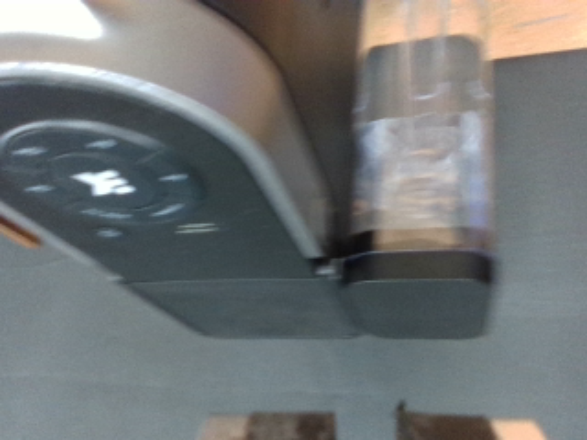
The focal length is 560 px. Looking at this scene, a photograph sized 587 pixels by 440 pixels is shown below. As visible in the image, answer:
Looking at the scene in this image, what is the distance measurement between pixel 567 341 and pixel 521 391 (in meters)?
0.05

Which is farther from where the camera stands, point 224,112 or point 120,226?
point 120,226

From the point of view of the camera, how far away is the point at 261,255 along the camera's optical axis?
0.25 m

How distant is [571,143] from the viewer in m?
0.51

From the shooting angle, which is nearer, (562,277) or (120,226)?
(120,226)

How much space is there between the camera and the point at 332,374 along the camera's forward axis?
47.3cm

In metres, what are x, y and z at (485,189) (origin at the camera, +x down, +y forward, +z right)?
(-0.015, 0.296, 0.096)

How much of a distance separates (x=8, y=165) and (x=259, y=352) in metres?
0.34

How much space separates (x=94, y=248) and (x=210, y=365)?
0.28 m

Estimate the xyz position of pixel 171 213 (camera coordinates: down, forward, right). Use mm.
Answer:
(-2, 217, -51)

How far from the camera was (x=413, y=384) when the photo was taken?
455 mm

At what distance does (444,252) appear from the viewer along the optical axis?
10.95 inches

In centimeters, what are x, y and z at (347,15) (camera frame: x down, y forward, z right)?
(-11.7, 32.3, 2.6)

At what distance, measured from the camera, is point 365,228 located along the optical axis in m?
0.30

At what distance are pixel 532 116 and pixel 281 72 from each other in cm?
40.9

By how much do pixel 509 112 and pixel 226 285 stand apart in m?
0.37

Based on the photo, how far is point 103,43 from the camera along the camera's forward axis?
0.15 metres

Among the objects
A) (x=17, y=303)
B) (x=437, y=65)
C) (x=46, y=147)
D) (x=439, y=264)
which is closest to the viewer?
(x=46, y=147)

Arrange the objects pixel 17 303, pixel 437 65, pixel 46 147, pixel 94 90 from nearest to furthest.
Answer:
pixel 94 90, pixel 46 147, pixel 437 65, pixel 17 303

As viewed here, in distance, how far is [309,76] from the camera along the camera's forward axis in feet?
0.77

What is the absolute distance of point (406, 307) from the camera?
0.31 metres

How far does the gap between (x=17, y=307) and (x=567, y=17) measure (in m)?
0.61

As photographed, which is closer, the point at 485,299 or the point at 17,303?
the point at 485,299
